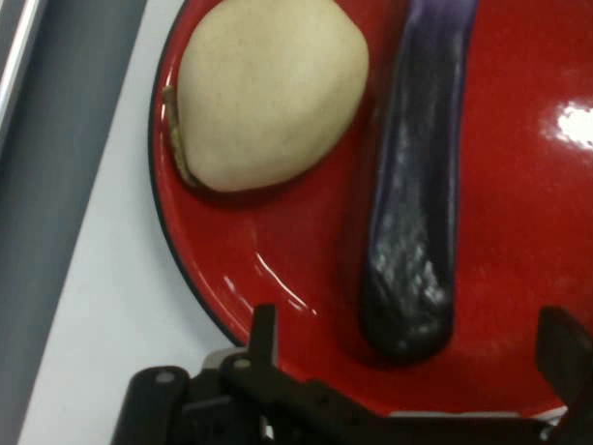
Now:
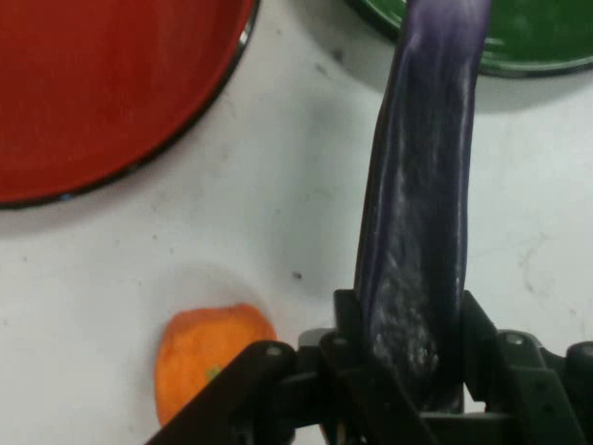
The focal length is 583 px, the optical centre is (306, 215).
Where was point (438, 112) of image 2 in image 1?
moved
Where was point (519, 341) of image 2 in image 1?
on the gripper
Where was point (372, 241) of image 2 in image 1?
moved
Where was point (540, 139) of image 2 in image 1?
out of view
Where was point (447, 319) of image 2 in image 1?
moved
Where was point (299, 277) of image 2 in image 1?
out of view
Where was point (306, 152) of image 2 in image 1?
out of view
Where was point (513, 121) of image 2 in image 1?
out of view
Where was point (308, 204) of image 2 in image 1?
out of view
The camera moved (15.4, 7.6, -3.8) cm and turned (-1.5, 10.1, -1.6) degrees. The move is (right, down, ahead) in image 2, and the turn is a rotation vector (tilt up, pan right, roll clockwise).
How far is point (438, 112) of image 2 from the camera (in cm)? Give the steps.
Match in image 1: it moved, so can't triangulate
Estimated depth ~ 17.8 cm
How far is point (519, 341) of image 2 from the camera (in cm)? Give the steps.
Match in image 1: it moves with the camera, so can't triangulate
Estimated depth ~ 13.6 cm
